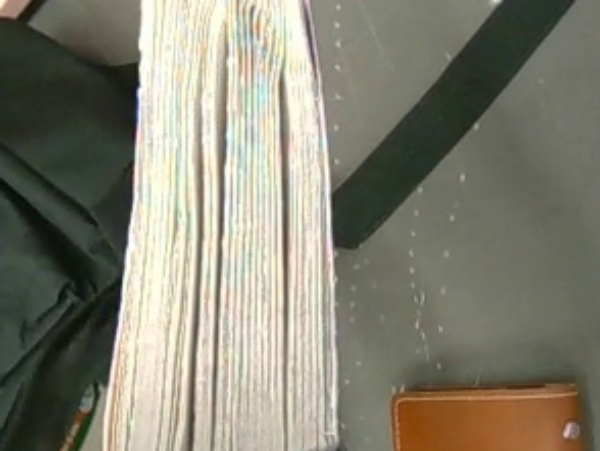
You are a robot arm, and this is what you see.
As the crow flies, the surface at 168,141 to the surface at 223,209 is 0.01 meters.
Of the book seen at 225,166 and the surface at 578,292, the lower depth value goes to the book seen at 225,166.
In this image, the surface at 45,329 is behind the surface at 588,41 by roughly 0.12 meters.
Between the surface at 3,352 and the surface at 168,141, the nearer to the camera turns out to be the surface at 168,141.
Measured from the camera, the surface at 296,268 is 0.08 meters away.
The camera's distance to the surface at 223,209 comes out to 0.08 meters.
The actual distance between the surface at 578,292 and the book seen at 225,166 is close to 0.24 meters.
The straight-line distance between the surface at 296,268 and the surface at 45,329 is 0.36 meters.
